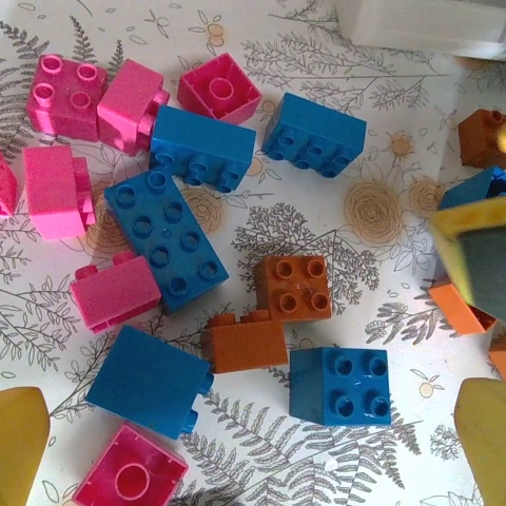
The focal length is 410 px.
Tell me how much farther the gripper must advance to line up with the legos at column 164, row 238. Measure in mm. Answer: 103 millimetres
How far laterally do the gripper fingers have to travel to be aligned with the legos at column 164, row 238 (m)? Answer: Left 0.038 metres
